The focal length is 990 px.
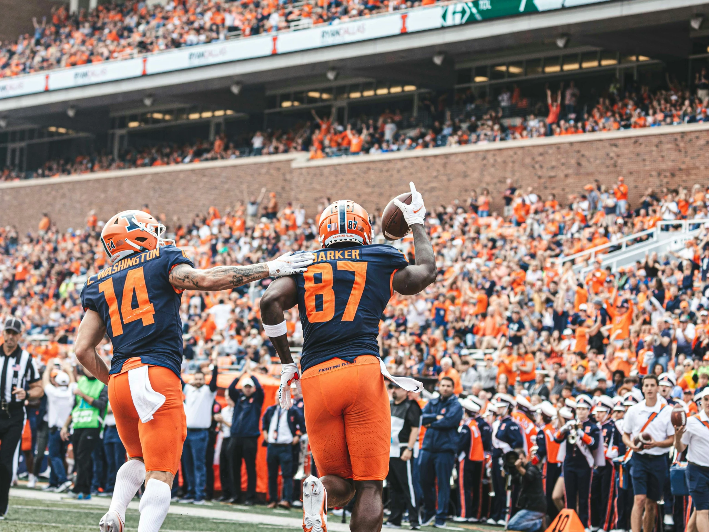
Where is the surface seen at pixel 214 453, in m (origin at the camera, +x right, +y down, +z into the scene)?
(-2.07, 2.77, 14.66)

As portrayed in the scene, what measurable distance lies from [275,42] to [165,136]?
10.0m

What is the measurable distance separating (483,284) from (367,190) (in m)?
10.3

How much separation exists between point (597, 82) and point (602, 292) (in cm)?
1156

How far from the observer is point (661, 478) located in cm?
1068

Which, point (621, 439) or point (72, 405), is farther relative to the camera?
point (72, 405)

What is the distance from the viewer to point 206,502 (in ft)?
46.0

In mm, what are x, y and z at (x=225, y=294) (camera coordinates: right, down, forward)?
(-3060, 671, 23493)

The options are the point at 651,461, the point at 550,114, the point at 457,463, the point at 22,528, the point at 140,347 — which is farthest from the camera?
the point at 550,114

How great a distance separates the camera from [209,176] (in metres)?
33.9

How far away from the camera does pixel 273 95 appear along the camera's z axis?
36.7 meters

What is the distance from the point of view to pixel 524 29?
86.8 feet

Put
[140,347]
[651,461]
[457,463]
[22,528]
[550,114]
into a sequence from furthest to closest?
[550,114] → [457,463] → [651,461] → [22,528] → [140,347]

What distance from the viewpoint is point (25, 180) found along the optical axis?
3947 cm

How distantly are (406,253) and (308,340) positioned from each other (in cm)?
1749

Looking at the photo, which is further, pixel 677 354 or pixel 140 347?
pixel 677 354

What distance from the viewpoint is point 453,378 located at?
585 inches

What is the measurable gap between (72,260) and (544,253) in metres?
17.5

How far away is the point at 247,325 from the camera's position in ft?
70.3

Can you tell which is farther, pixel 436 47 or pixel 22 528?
pixel 436 47

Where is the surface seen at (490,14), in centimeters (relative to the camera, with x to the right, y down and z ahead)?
(369, -683, 2675)

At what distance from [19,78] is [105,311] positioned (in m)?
34.6

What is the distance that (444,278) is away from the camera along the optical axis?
830 inches
